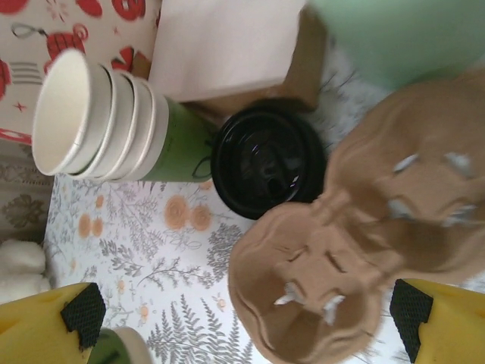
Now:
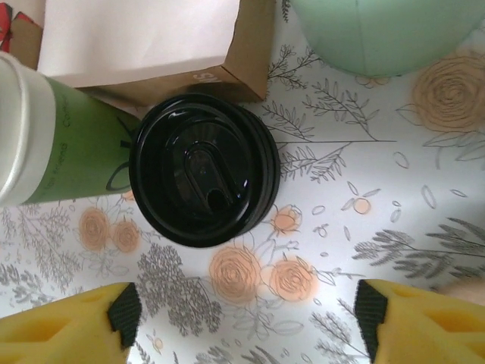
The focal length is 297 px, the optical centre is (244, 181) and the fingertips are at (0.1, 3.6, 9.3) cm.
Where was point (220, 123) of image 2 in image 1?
[281, 127]
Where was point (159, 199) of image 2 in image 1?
[231, 183]
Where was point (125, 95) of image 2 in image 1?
[210, 108]
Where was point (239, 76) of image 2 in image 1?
[295, 92]
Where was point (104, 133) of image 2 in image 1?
[196, 133]
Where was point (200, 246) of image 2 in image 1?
[259, 217]
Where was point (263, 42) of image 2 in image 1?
[314, 66]
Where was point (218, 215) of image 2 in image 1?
[274, 197]
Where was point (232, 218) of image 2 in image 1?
[284, 199]
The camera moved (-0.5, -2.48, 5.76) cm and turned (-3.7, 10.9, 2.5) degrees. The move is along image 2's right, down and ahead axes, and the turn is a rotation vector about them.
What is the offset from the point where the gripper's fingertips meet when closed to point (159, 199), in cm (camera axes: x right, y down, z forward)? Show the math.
Same point in image 1: (231, 183)
Lens distortion: small
Without the rotation = (231, 183) rotated by (3.7, -10.9, -2.5) degrees = (173, 165)
Disparity in y = 165 - 199 = -34 px
Pixels from centre = 165 - 181 = -16 px
Depth = (focal length * move down - pixels from centre * move ahead) / disparity = (297 * (-2.48) - (-16) * 5.76) / (-34) = (-736.56 - (-92.16)) / (-34) = -644.4 / (-34) = 19.0 cm
Right of the camera = (x - centre x) * depth / focal length = (159 - 244) * 19.0 / 297 = -5.4 cm
Down from the camera = (y - centre y) * depth / focal length = (199 - 181) * 19.0 / 297 = 1.2 cm
From the fingertips = (right, down, depth) - fingertips = (-5.4, 1.2, 19.0) - (0.1, 3.6, 9.3) = (-5.5, -2.4, 9.7) cm
Between the fingers? no
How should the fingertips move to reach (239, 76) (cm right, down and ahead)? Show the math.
Same point in image 1: (295, 92)
Lens distortion: small
Without the rotation = (295, 92) rotated by (3.7, -10.9, -2.5) degrees = (234, 71)
Disparity in x = 234 - 239 = -5 px, too small to triangulate
Depth ~ 17.0 cm
Right of the camera = (x - centre x) * depth / focal length = (239 - 244) * 17.0 / 297 = -0.3 cm
Down from the camera = (y - centre y) * depth / focal length = (76 - 181) * 17.0 / 297 = -6.0 cm
From the fingertips = (right, down, depth) - fingertips = (-0.3, -6.0, 17.0) - (0.1, 3.6, 9.3) = (-0.4, -9.6, 7.7) cm
Between the fingers? no
